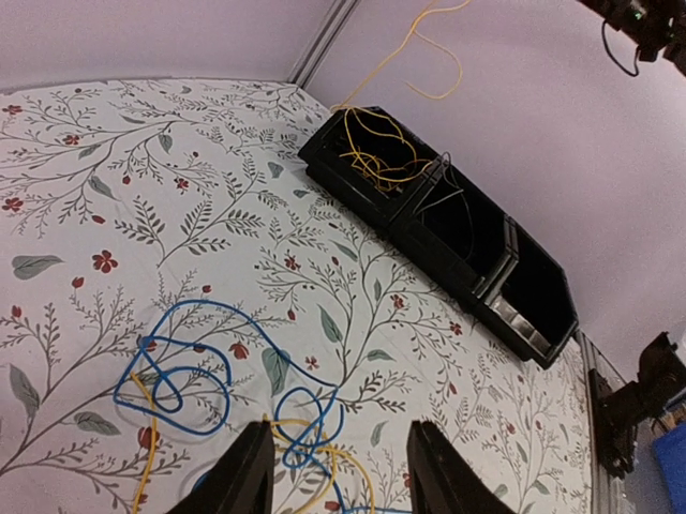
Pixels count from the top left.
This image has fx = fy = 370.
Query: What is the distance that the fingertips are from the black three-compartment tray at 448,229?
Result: 43.8 cm
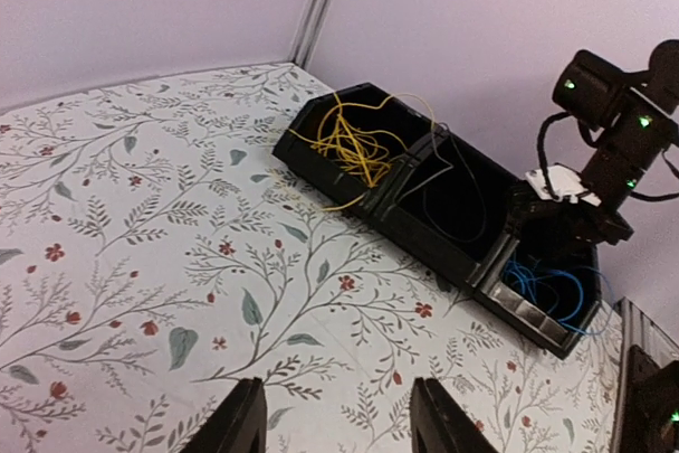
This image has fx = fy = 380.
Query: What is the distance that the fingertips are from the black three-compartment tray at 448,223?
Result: 37.4 cm
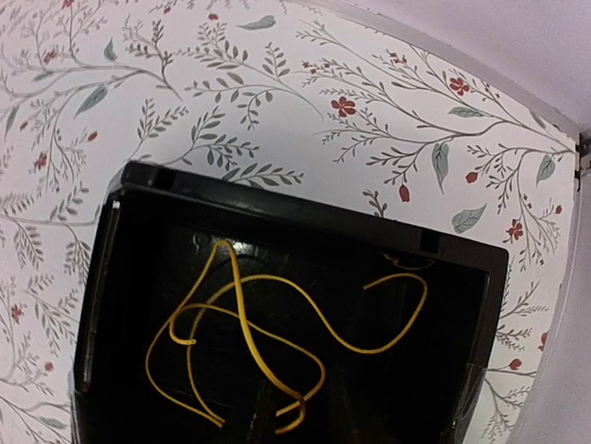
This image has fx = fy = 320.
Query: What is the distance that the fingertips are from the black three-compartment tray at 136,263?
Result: 10.5 cm
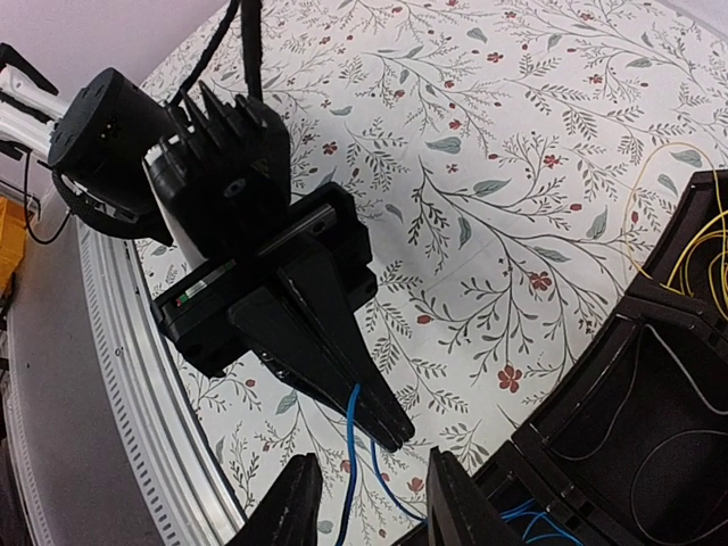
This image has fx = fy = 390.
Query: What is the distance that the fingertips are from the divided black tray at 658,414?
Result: 23.4 cm
